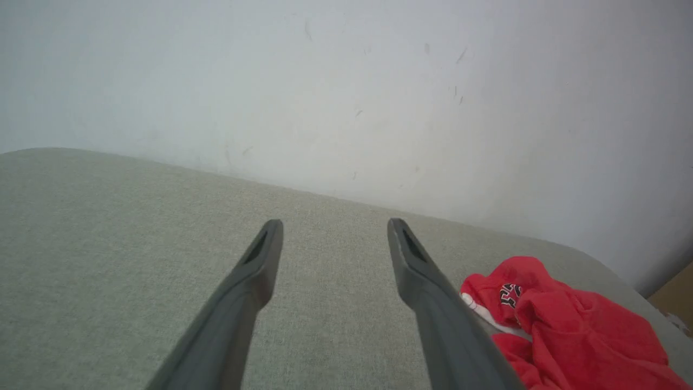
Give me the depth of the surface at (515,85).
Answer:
49.4 centimetres.
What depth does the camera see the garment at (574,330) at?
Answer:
21.0 centimetres.
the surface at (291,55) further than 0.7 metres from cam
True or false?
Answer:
False.
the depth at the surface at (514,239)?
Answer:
48.2 centimetres.
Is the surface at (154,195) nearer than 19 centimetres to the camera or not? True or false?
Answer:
False.
